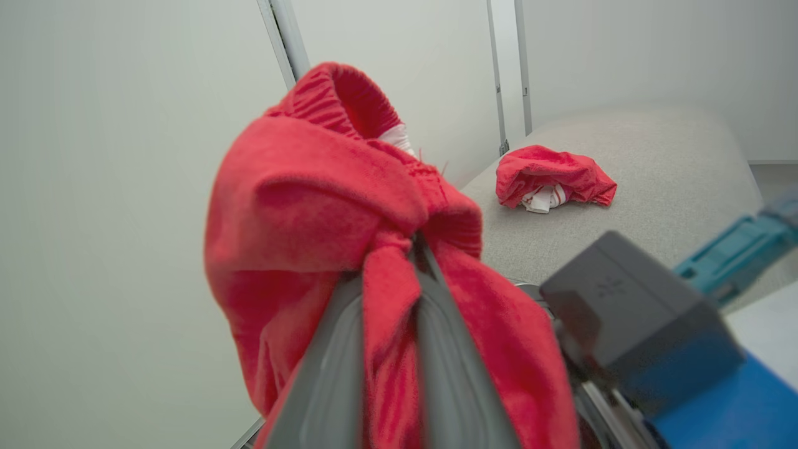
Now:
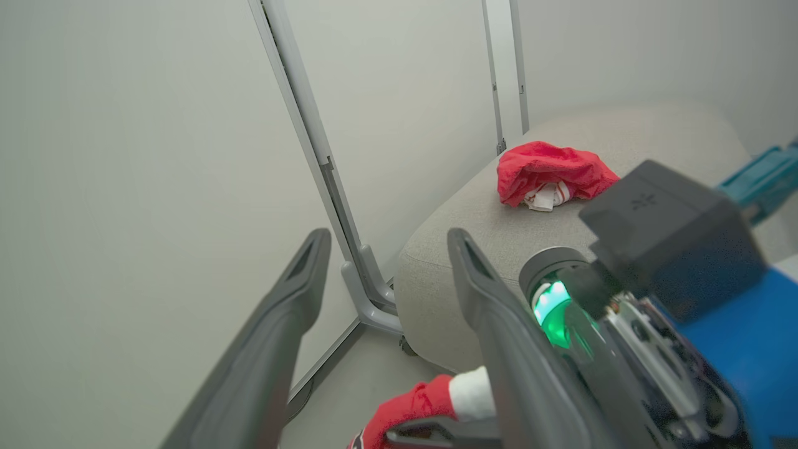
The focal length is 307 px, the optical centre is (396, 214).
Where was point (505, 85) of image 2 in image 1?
[509, 87]
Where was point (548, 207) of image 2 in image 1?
[545, 209]
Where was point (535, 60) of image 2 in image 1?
[538, 62]
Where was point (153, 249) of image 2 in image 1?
[167, 244]
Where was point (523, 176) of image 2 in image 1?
[521, 179]
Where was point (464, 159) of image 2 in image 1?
[467, 159]
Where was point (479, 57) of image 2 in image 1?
[484, 58]
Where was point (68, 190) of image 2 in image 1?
[89, 187]
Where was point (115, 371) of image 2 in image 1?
[129, 359]
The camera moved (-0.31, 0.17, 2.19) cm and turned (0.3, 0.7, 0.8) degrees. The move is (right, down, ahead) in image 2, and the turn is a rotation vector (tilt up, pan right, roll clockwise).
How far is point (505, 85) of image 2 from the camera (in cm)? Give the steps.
Match in image 1: (509, 87)
Lens distortion: small
Without the rotation = (509, 87) rotated by (-0.3, -0.7, -0.8) degrees = (503, 88)
Shift in y = 88 - 85 = 3 px, too small to triangulate
Depth by eye ≈ 131.4 cm
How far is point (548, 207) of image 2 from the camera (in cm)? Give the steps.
Match in image 1: (545, 209)
Lens distortion: small
Without the rotation = (545, 209) rotated by (-0.3, -0.7, -0.8) degrees = (540, 209)
Shift in x = 540 - 548 = -8 px, too small to triangulate
Depth by eye ≈ 49.2 cm
